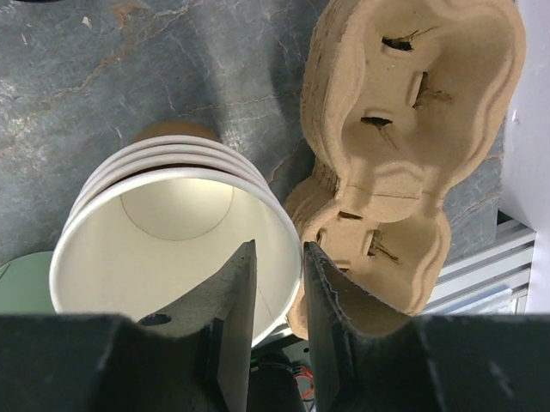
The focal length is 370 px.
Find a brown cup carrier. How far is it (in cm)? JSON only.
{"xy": [415, 63], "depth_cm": 22.1}
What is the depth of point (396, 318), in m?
0.074
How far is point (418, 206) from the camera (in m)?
0.229
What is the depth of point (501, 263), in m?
0.386
